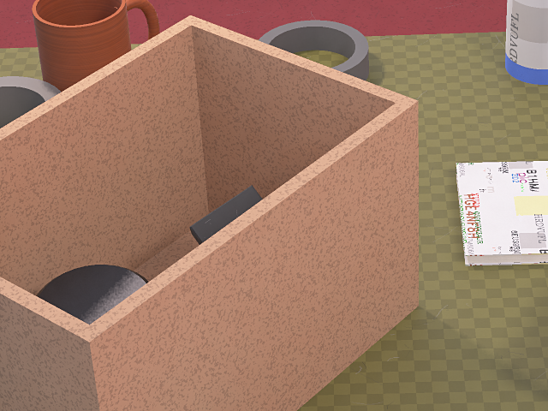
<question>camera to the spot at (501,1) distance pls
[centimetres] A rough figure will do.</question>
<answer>292 centimetres</answer>
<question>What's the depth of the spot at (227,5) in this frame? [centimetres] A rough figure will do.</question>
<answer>296 centimetres</answer>
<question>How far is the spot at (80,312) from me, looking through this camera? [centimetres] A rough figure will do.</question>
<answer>108 centimetres</answer>
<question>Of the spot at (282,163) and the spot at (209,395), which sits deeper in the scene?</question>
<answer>The spot at (282,163)</answer>
